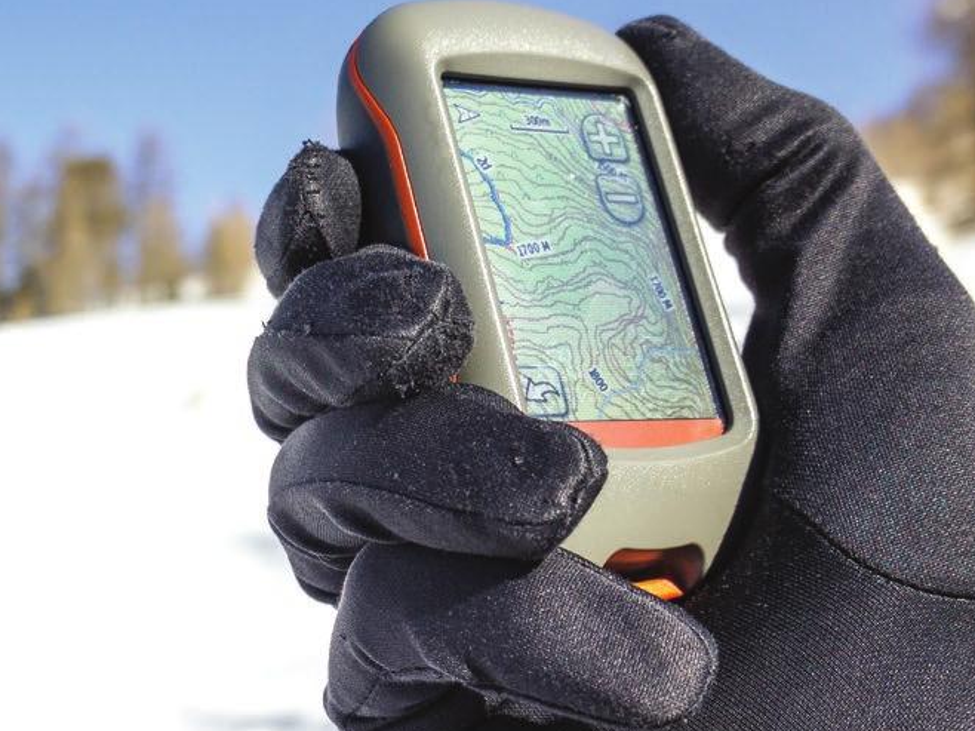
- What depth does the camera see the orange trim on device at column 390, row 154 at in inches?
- 10.4in
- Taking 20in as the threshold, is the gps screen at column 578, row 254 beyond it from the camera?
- Nope
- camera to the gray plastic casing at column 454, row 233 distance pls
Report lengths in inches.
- 10.3in
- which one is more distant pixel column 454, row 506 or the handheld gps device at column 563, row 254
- The handheld gps device at column 563, row 254
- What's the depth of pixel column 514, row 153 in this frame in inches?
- 11.0in
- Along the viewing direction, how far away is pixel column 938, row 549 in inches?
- 10.3in
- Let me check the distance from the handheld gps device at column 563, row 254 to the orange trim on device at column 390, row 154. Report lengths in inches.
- 1.3in
